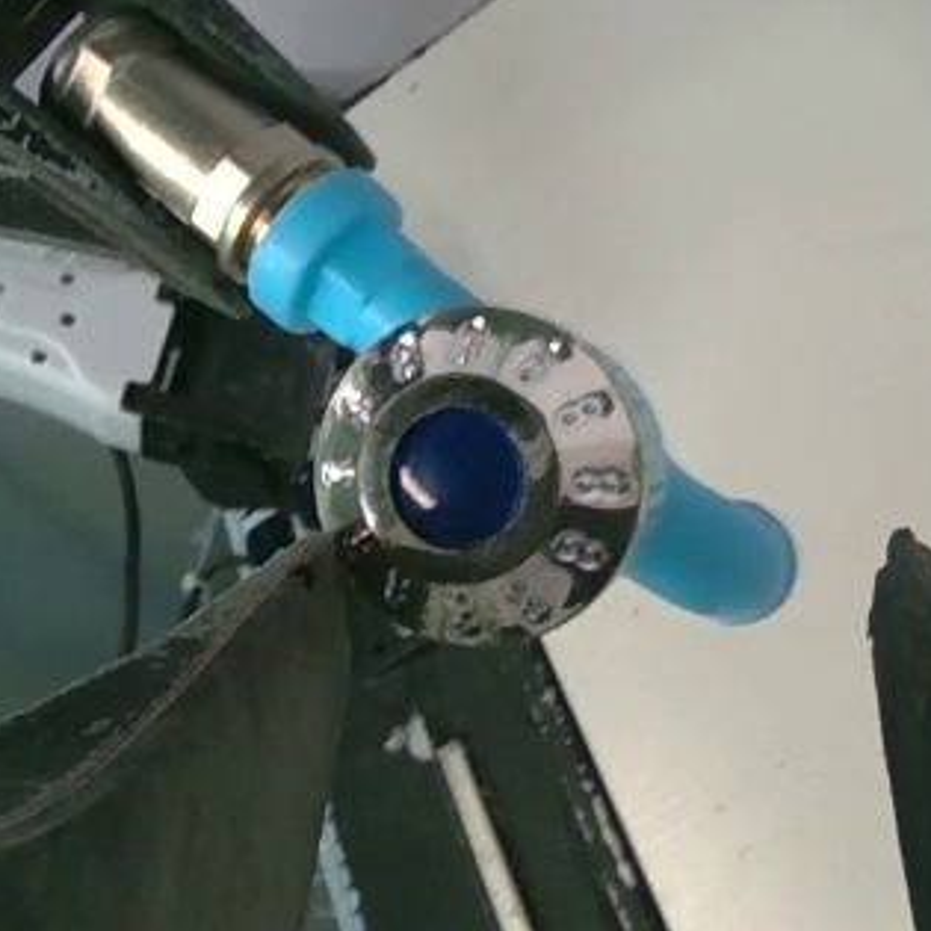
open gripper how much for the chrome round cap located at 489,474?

My estimate is 3.7 cm.

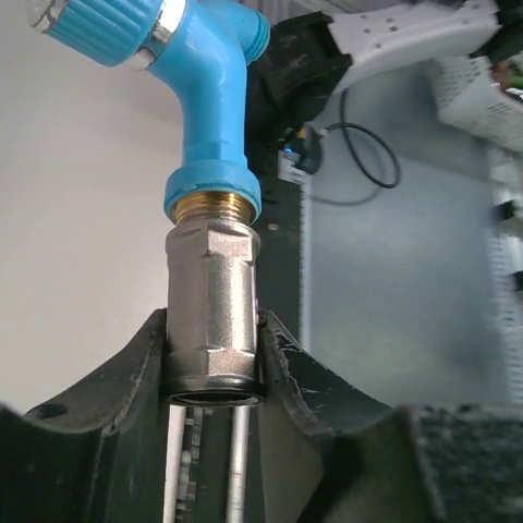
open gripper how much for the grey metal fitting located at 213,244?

My estimate is 2.3 cm.

